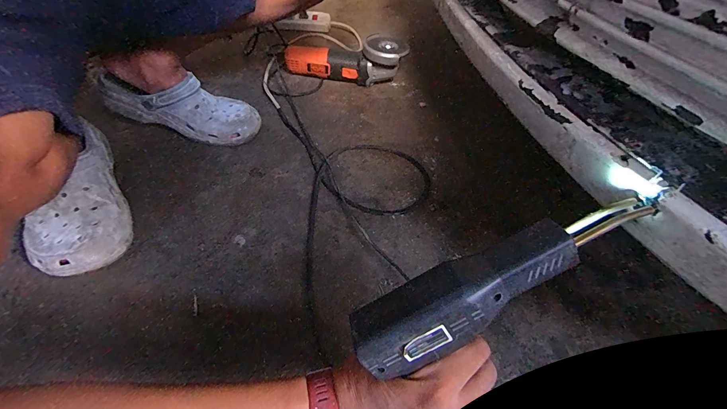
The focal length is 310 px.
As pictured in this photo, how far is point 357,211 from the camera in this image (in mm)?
523

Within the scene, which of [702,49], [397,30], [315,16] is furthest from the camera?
[397,30]

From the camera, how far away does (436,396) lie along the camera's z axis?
0.712 ft

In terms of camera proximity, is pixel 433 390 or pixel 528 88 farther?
pixel 528 88

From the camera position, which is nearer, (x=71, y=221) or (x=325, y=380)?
(x=325, y=380)

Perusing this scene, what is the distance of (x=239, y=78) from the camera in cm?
74.4

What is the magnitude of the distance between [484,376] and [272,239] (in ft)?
1.126

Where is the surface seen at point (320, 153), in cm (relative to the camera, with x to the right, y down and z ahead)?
(-8.1, -9.7, 59.5)

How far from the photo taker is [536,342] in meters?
0.410

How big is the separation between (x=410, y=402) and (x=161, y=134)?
0.612m

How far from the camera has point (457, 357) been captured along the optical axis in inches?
8.98

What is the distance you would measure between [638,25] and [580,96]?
0.063 m

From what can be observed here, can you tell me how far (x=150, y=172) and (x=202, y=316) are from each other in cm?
29.6

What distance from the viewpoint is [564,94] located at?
27.8cm

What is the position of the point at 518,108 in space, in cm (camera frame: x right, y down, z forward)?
(16.0, -9.9, 32.3)

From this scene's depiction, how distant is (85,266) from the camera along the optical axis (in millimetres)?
405

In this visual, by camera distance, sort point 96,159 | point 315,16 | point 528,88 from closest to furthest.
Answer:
1. point 528,88
2. point 96,159
3. point 315,16

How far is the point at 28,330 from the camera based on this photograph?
380 mm

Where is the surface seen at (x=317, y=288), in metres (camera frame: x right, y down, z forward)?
(-0.064, 0.117, 0.436)

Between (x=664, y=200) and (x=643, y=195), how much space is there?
12 millimetres

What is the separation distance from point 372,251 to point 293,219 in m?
0.138

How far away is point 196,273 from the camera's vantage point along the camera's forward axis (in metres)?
0.439

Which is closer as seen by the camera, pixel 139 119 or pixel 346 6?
pixel 139 119
